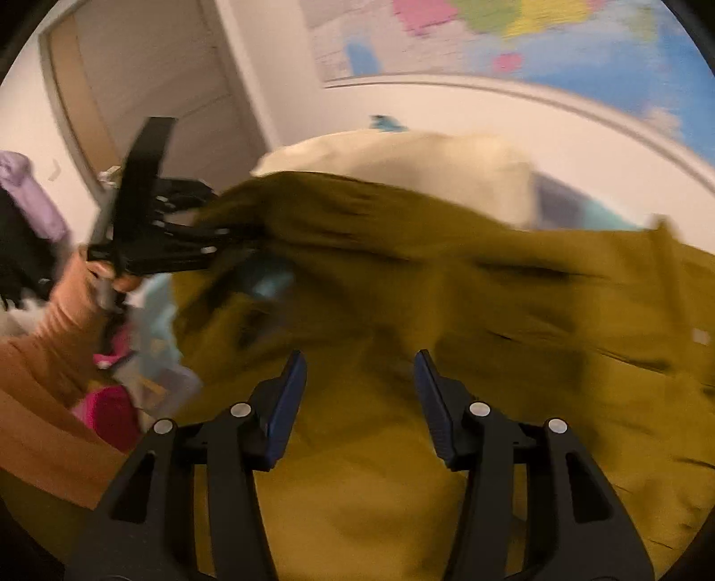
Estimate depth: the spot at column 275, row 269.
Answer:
Depth: 24.4 centimetres.
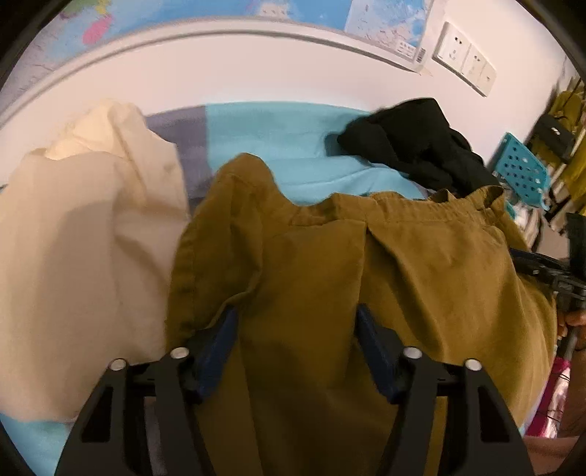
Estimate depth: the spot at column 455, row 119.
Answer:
Depth: 32.9 centimetres.
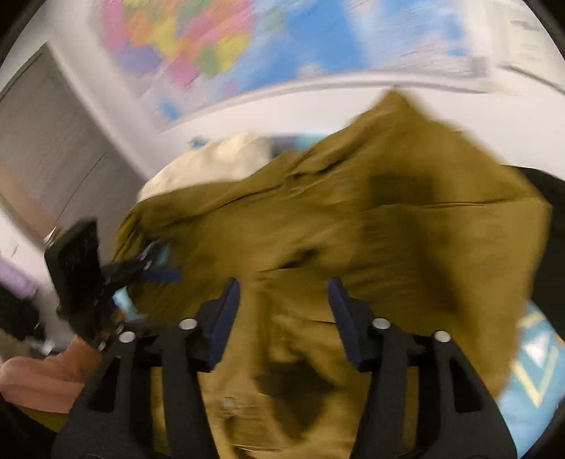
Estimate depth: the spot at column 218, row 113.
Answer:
Depth: 42.8 centimetres.
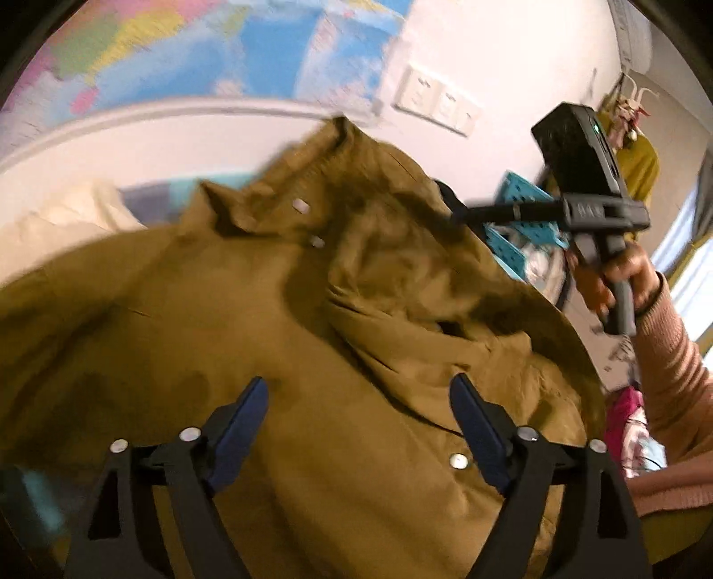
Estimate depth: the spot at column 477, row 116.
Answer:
Depth: 46.1 centimetres.
